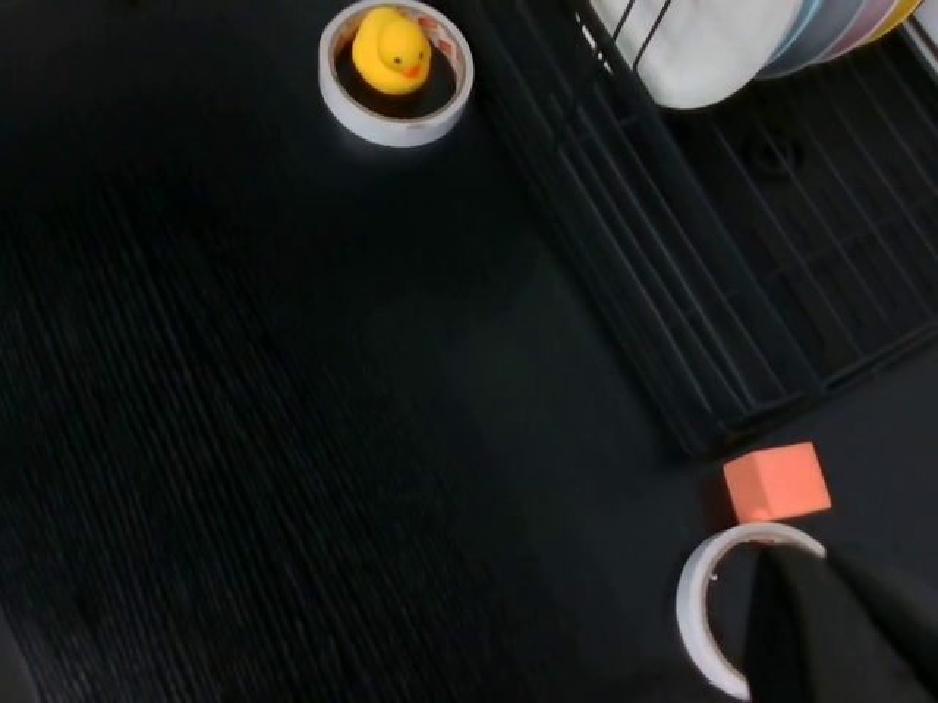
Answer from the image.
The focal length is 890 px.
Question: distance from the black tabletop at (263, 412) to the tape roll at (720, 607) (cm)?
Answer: 27.2 cm

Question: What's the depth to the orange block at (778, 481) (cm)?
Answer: 48.6 cm

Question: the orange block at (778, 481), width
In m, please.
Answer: 0.053 m

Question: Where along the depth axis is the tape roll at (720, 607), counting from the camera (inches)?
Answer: 19.4 in

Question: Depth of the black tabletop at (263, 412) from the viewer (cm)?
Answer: 47.8 cm

